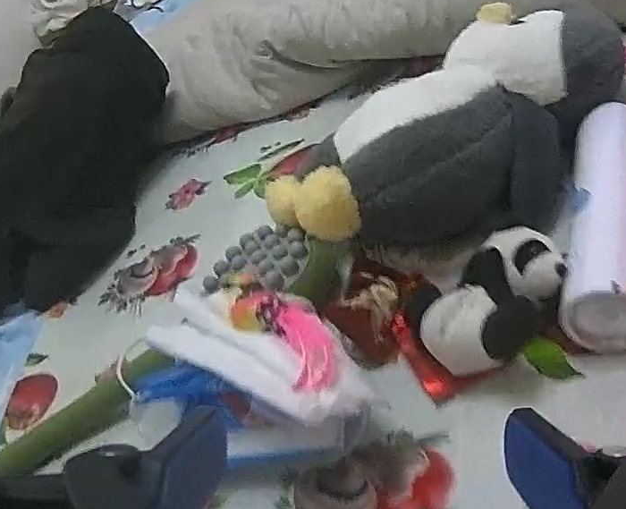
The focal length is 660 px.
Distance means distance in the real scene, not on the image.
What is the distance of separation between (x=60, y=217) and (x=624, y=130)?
1.888 ft

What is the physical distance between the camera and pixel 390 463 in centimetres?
39.3

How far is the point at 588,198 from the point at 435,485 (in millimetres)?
210

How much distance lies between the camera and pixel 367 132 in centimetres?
47.2

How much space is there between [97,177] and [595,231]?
1.835 feet

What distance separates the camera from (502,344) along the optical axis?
0.38 metres

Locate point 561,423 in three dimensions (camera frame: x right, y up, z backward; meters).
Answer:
(0.144, -0.099, -0.361)

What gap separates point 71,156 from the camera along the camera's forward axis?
71.8 cm

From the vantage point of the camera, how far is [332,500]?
390 mm

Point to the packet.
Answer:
[210, 398]

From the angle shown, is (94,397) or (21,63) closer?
(94,397)

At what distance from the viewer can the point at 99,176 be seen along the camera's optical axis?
0.74 metres

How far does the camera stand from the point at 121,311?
0.64 metres

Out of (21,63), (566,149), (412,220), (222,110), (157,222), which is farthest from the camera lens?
(21,63)

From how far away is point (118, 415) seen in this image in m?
0.53

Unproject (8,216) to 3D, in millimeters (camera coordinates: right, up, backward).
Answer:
(-344, 42, -694)

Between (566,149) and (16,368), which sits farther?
(16,368)

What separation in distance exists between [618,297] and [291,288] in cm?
24.3
